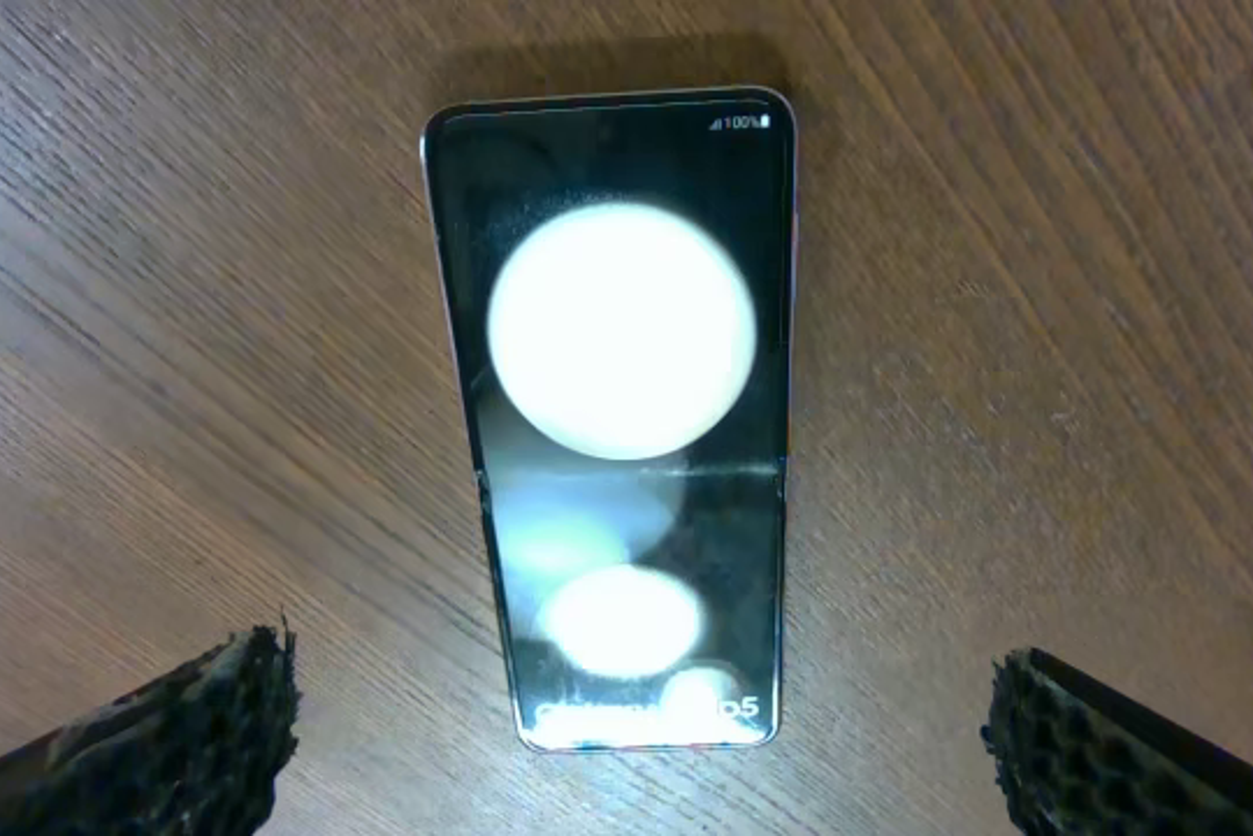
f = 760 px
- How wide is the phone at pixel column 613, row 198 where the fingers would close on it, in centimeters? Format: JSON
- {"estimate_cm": 7.0}
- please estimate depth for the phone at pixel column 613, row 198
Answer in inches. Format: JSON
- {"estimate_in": 5.8}
